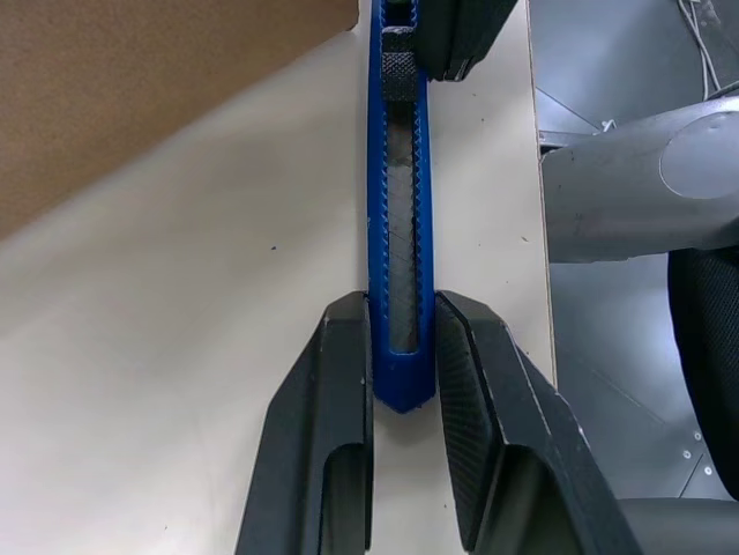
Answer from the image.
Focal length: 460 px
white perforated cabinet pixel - Not in this picture.
blue cutter position in the image - 397,220
